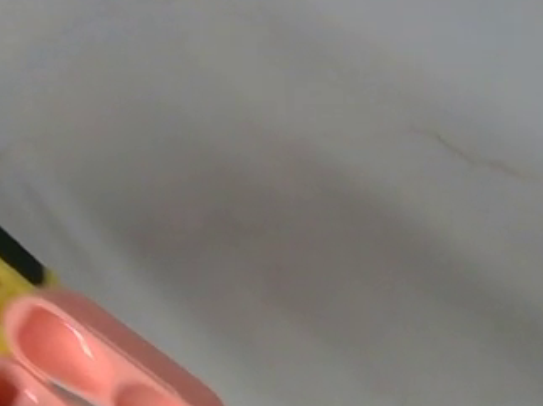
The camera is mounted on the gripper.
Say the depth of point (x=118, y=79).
46.6cm
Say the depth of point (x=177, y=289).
36.2cm
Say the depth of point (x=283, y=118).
41.0cm
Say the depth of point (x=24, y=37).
51.9cm
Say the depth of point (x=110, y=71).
47.2cm
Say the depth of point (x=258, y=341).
33.4cm
